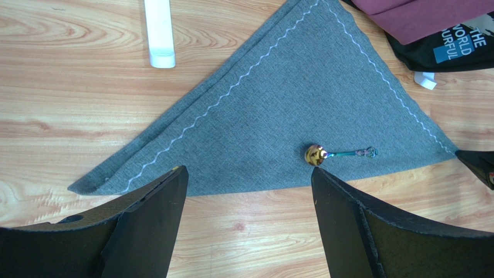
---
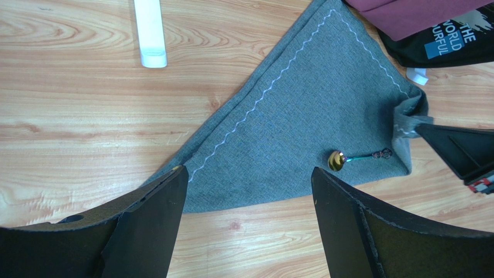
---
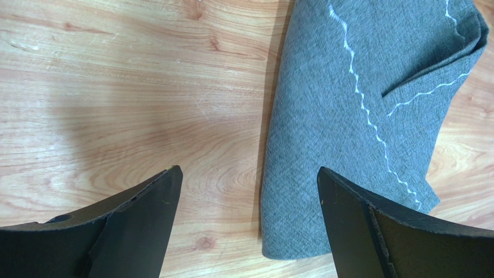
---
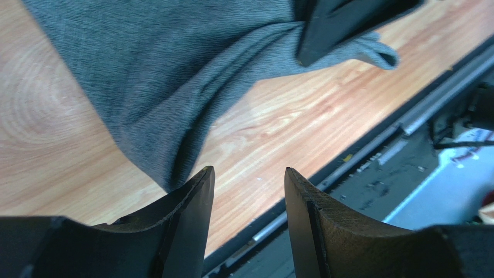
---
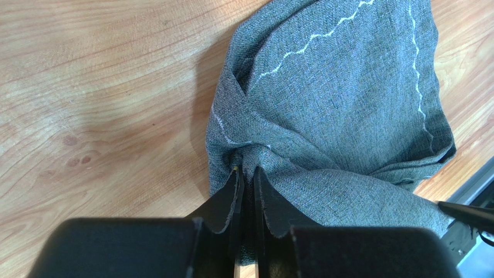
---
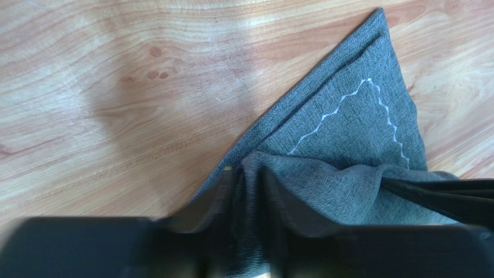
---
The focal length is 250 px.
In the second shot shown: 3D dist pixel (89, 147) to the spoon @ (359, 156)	0.413 m
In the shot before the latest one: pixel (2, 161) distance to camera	0.106 m
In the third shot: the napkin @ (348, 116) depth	0.220 m
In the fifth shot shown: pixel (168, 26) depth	0.121 m
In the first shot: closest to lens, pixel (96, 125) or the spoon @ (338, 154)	Pixel (96, 125)
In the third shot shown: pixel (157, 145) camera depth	0.156 m
